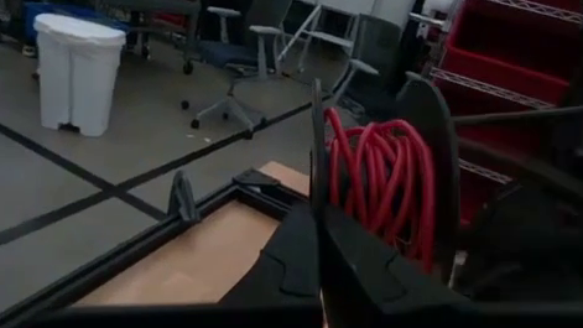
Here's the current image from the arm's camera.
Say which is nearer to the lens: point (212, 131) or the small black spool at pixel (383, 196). The nearer one is the small black spool at pixel (383, 196).
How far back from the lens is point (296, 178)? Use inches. The camera is 29.1in from point (296, 178).
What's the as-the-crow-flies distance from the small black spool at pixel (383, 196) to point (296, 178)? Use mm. Roughly 615mm.
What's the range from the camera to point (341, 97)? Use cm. The camera is 306.5cm from point (341, 97).
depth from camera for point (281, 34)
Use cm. It's roughly 279.1cm from the lens.
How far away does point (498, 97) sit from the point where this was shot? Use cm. Somewhere near 156.6cm.
